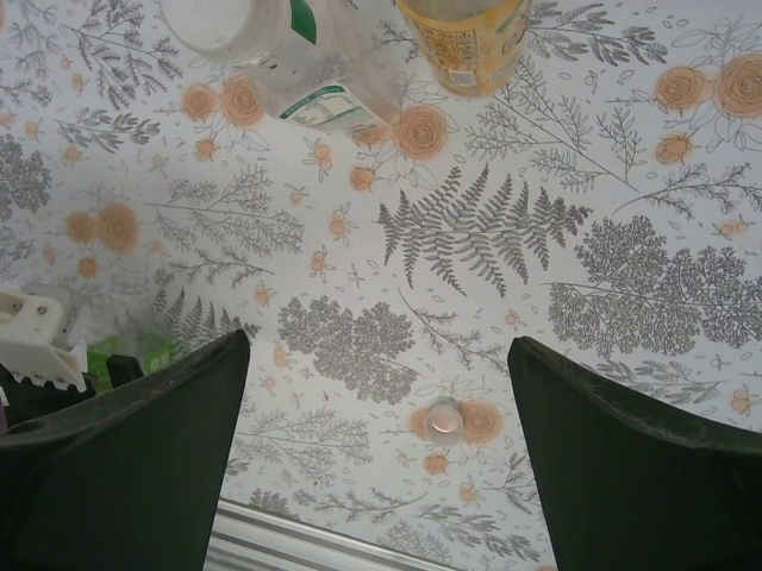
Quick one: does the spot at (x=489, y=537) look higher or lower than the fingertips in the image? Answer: Lower.
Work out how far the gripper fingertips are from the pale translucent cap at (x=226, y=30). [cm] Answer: 12.1 centimeters.
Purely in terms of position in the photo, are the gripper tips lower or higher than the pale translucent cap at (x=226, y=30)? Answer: Lower.
